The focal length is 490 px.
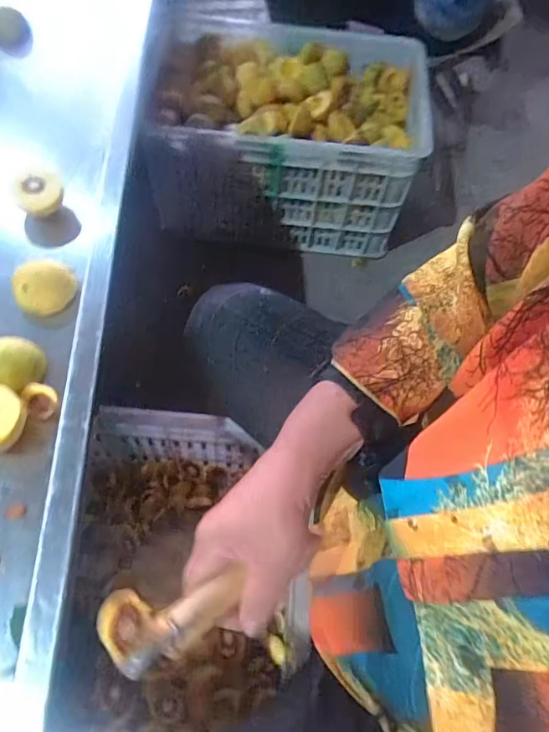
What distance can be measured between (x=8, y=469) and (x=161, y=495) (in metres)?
0.270

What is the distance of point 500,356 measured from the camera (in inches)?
11.65

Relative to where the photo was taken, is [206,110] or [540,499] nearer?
[540,499]

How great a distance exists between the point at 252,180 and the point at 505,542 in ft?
2.654

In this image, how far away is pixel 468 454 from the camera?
10.58 inches

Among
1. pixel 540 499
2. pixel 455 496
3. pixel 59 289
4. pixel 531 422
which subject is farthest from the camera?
pixel 59 289

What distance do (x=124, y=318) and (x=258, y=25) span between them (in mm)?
677

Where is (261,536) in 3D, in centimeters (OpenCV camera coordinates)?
(-0.8, 10.2, 28.7)

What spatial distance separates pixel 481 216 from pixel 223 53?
763 millimetres

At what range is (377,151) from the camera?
81.4cm

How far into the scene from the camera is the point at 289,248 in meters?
1.056

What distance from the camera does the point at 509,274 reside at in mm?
308

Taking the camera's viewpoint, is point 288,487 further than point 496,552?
Yes

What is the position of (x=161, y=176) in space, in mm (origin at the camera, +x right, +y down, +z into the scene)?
(-216, -359, 928)

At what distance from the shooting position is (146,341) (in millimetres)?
1228

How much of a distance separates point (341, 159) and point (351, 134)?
0.052 m

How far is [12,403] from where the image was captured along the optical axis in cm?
41.9

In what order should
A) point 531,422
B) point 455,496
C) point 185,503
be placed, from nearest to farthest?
point 531,422 → point 455,496 → point 185,503

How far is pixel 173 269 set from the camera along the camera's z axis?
44.15 inches

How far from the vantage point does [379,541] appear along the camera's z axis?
1.063 feet

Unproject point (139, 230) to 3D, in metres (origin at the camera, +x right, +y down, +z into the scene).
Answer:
(-0.290, -0.290, 1.040)

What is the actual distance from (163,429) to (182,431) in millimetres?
24

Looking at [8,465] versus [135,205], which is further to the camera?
[135,205]
